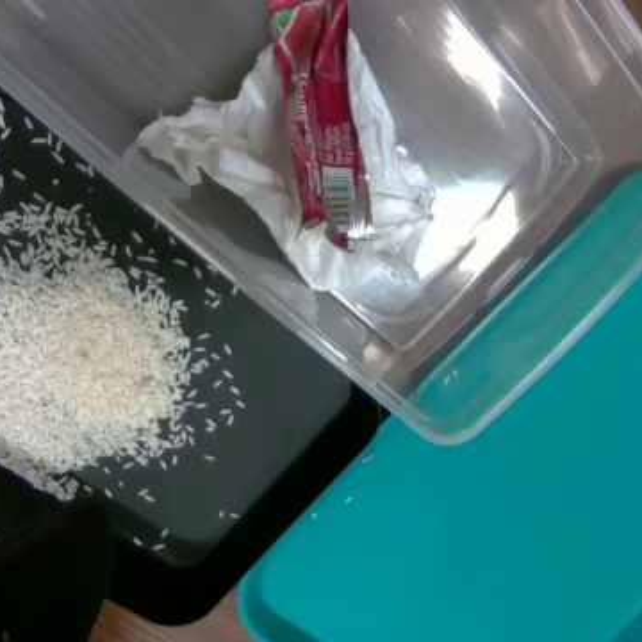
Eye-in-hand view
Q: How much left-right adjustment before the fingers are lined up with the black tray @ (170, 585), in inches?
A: 5.5 inches left
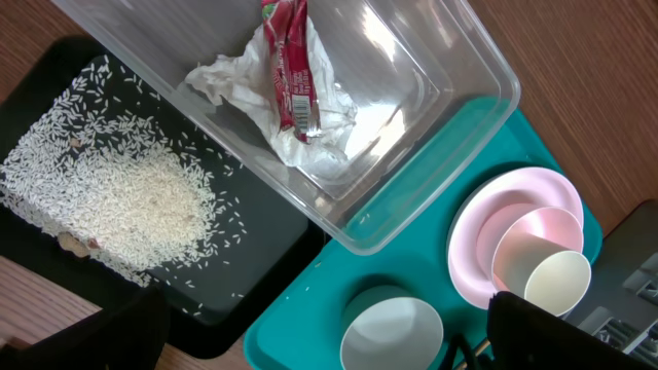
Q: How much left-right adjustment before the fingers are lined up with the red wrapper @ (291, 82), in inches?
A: 1.3 inches left
